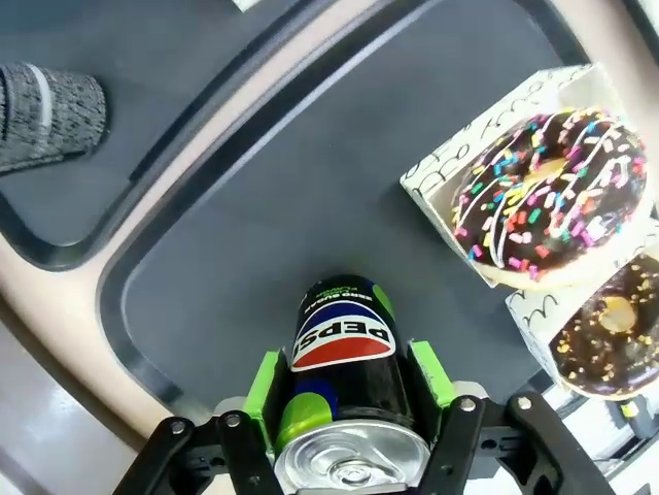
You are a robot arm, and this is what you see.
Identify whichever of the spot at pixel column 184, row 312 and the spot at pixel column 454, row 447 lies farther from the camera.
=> The spot at pixel column 184, row 312
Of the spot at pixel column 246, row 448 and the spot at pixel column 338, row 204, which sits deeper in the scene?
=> The spot at pixel column 338, row 204
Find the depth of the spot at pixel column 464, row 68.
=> Approximately 17.1 centimetres
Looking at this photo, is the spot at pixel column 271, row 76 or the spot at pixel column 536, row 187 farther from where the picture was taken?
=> The spot at pixel column 271, row 76
